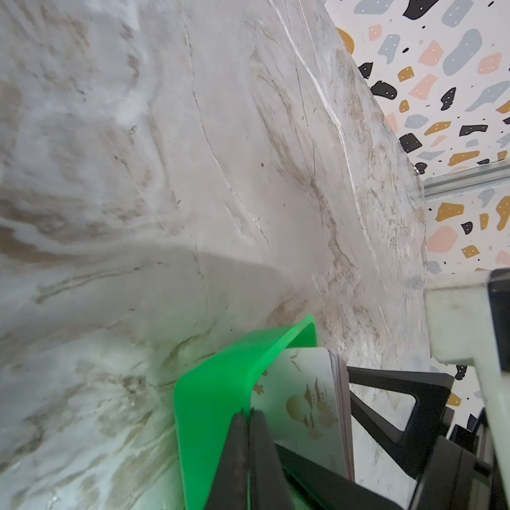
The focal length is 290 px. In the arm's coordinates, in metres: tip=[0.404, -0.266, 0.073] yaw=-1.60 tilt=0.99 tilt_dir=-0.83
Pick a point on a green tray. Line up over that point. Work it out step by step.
Green tray: at (214, 390)
Spot straight below the gripper: (204, 419)
Offset right in the image: about -0.001 m
Offset up in the image: about 0.011 m
Image right, in the arm's axes = (cos(yaw), sin(yaw)) = (cos(-1.60), sin(-1.60)) = (-0.029, -1.000)
Image up, in the arm's axes = (-sin(yaw), cos(yaw)) = (1.000, -0.029)
Move = offset right * image right + offset up * image up = -0.001 * (-0.029, -1.000) + 0.011 * (1.000, -0.029) = (0.011, 0.001) m
Target = tip + move = (0.404, -0.266) + (0.011, 0.001) = (0.415, -0.265) m
Length of the move = sqrt(0.011^2 + 0.001^2) = 0.011 m
Lined up before moving (within 0.02 m)? 0.011 < 0.02, so yes
